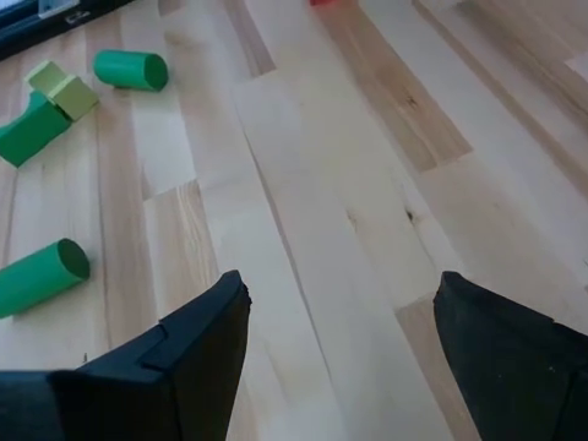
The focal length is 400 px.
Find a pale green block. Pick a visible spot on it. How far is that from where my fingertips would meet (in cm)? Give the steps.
Where the fingertips would meet: pixel (340, 294), depth ≈ 11.0 cm
Pale green block: pixel (72, 96), depth ≈ 34.8 cm
Ahead = object depth - fingertip depth = 34.8 - 11.0 = 23.8 cm
Right of the fingertips ≈ -21.5 cm
Down from the fingertips ≈ -13.3 cm
Distance = √(ahead² + right² + down²) = √(23.8² + (-21.5)² + (-13.3)²) = 34.7 cm
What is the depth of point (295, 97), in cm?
30.8
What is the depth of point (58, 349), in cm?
24.6
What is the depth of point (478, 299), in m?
0.087
